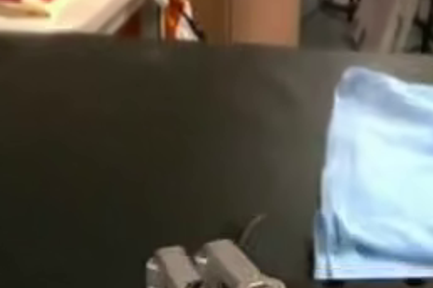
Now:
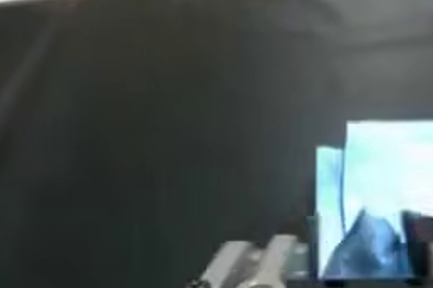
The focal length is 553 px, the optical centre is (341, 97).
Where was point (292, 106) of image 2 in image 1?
[219, 179]
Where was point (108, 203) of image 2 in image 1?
out of view
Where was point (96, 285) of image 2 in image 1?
out of view
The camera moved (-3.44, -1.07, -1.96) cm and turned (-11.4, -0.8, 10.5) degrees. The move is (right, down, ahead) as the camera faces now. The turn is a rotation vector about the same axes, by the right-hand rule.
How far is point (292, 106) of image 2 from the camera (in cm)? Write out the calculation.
Same point in image 1: (219, 179)
Lens distortion: small
Corrected for the turn = (219, 179) rotated by (11.4, 0.8, -10.5) degrees = (235, 89)
Disparity in x = 235 - 292 = -57 px
Pixels from centre = 235 - 341 = -106 px
Depth = (focal length * move right - pixels from centre * move ahead) / disparity = (553 * (-3.44) - (-106) * (-1.96)) / (-57) = (-1902.32 - 207.76) / (-57) = -2110.08 / (-57) = 37.0 cm
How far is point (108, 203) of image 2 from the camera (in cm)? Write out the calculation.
Same point in image 1: out of view, so can't triangulate
Depth by eye ≈ 30.8 cm
